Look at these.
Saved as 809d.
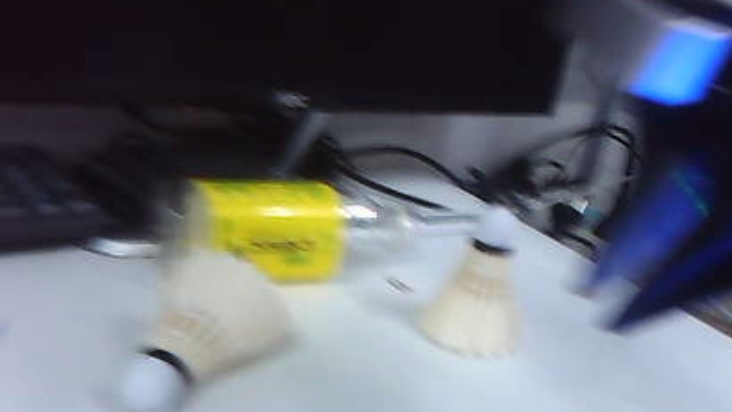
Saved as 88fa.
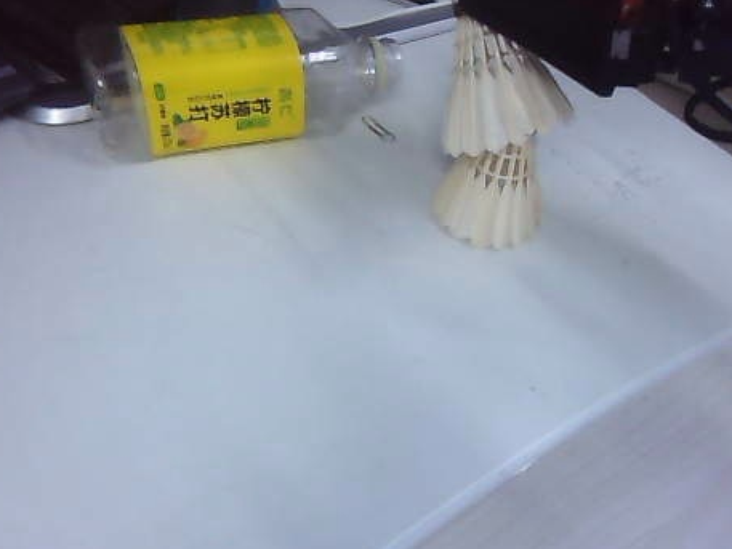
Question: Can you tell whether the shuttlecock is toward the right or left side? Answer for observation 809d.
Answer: left

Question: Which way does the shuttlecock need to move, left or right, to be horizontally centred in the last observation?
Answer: left

